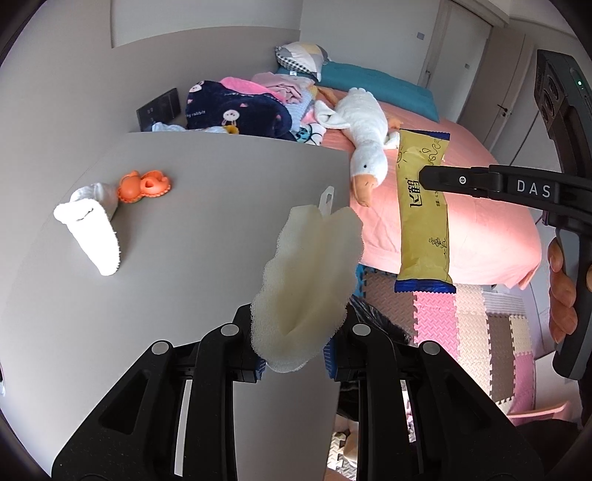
point [313, 392]/point [428, 254] closer to camera: Point [428, 254]
farther target (point [377, 352], point [419, 187]): Point [419, 187]
estimated 3D distance, point [377, 352] to point [419, 187]: 13 cm
